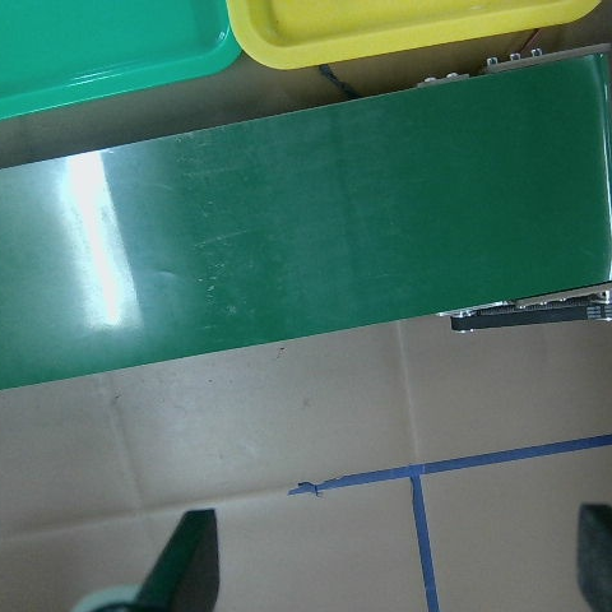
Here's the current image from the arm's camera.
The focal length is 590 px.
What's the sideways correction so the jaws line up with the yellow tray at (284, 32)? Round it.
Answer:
Left by 0.06m.
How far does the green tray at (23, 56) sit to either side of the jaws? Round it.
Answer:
Left by 0.25m.
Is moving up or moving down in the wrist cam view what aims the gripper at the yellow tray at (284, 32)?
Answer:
Up.
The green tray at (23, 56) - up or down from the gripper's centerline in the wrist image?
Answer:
Up.
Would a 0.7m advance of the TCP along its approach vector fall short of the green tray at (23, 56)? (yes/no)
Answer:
No.
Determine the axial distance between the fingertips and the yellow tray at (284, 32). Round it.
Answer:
0.29m.
